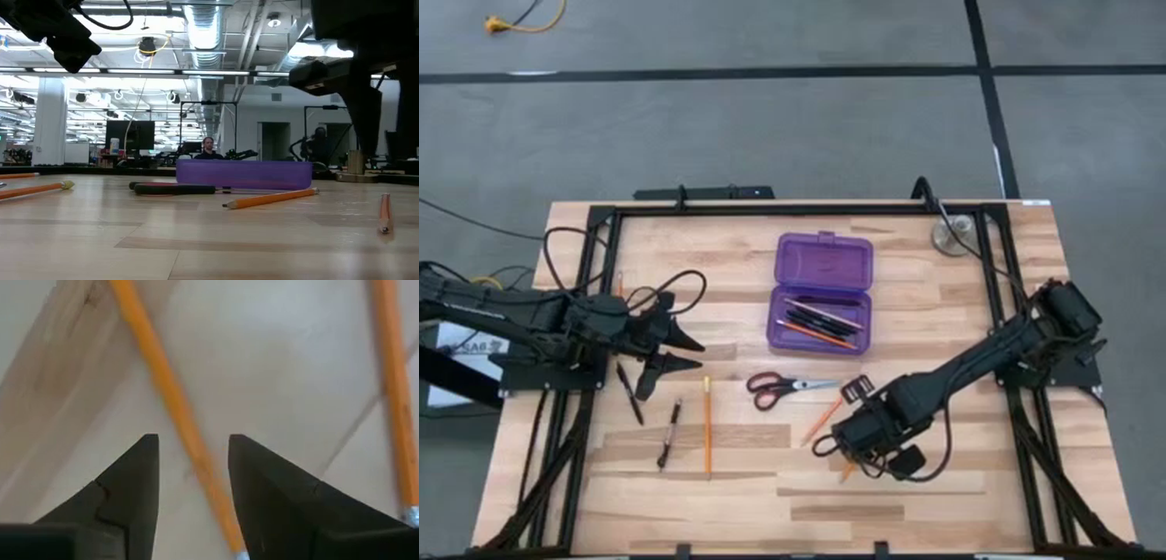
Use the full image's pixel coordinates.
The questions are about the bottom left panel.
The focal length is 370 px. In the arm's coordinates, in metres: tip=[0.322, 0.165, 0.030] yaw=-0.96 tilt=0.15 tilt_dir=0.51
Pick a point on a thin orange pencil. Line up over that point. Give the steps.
Thin orange pencil: pixel (147, 347)
Spot straight below the gripper: (183, 410)
Error right in the image ~ -0.014 m
Error up in the image ~ 0.024 m
Image right, in the arm's axes = (cos(yaw), sin(yaw)) = (cos(-0.96), sin(-0.96)) = (0.574, -0.819)
Image up, in the arm's axes = (-sin(yaw), cos(yaw)) = (0.819, 0.574)
Move = error right * image right + error up * image up = -0.014 * (0.574, -0.819) + 0.024 * (0.819, 0.574) = (0.012, 0.025) m
Target = tip + move = (0.322, 0.165) + (0.012, 0.025) = (0.334, 0.190) m
Distance to move = sqrt(0.012**2 + 0.025**2) = 0.028 m
Lined up before the move (within 0.02 m)? 0.028 >= 0.02, so no
